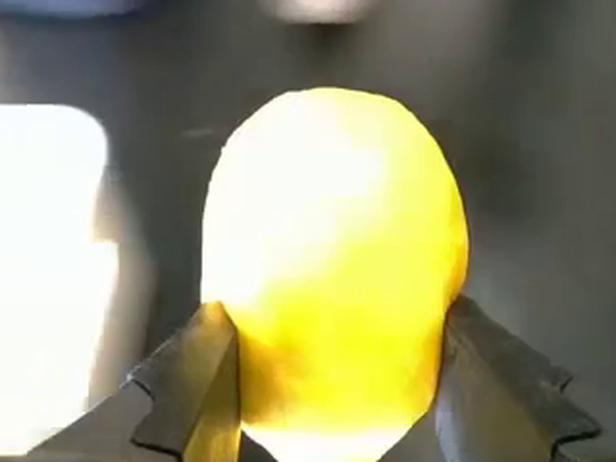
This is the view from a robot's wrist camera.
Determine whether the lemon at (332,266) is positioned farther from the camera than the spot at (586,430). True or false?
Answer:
true
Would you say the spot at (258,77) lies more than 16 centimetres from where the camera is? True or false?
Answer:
true
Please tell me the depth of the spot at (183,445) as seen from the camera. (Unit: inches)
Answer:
2.4 inches
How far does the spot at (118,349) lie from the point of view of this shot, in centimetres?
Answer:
24.2 centimetres
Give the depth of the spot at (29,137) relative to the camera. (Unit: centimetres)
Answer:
20.8 centimetres
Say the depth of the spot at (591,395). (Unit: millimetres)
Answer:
73 millimetres
